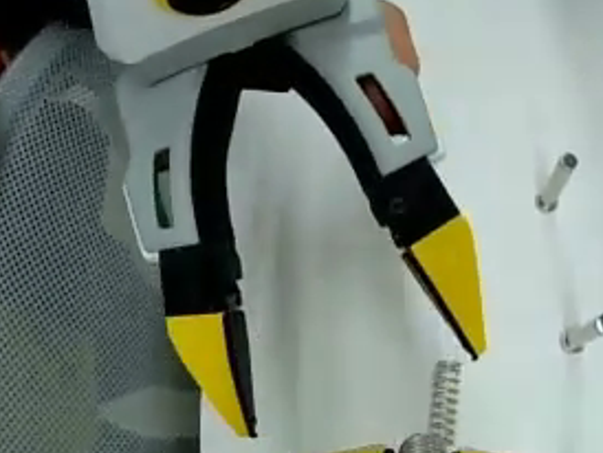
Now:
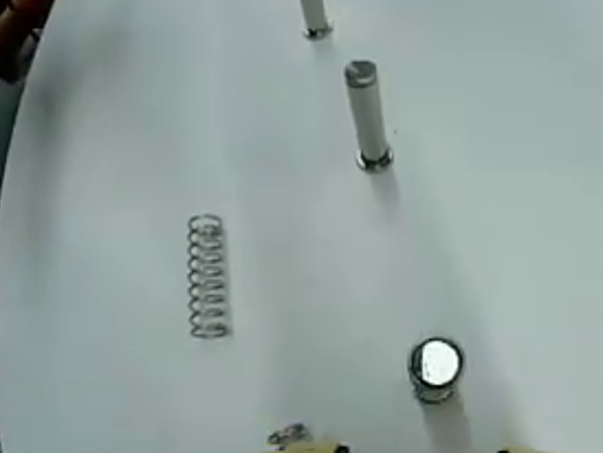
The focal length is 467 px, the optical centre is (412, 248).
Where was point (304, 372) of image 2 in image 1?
out of view
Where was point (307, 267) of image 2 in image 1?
[513, 411]
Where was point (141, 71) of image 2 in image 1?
hidden
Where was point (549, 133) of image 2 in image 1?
out of view
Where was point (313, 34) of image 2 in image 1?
[541, 205]
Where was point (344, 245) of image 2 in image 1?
[540, 402]
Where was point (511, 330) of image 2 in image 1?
out of view
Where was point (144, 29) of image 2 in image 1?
hidden
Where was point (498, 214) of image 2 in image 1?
out of view
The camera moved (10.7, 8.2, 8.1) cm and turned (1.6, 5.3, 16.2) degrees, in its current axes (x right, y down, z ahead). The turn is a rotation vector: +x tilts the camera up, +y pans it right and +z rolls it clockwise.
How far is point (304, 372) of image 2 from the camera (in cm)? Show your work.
Same point in image 1: out of view, so can't triangulate
Depth ~ 17.3 cm
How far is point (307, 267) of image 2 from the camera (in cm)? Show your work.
Same point in image 1: (513, 411)
Lens distortion: too large to triangulate
Depth ~ 19.0 cm
